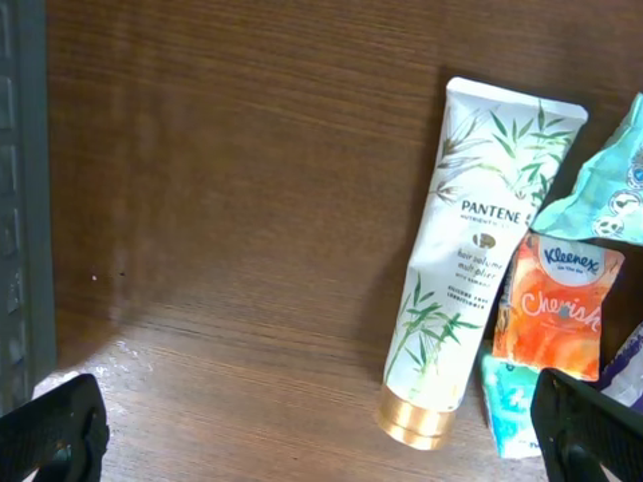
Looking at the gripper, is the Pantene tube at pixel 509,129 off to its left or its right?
For the Pantene tube at pixel 509,129, it's right.

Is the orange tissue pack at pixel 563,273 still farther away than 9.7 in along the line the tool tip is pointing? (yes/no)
no

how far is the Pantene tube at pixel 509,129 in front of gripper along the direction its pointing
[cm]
Around 16.7 cm to go.

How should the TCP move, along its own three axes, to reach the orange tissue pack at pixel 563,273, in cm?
You'd move 13.5 cm right, 4.9 cm down and 13.8 cm forward.

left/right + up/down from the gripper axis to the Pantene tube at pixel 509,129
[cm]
The sideways and vertical offset from the gripper's axis to the Pantene tube at pixel 509,129 is 10.2 cm right and 2.4 cm up.

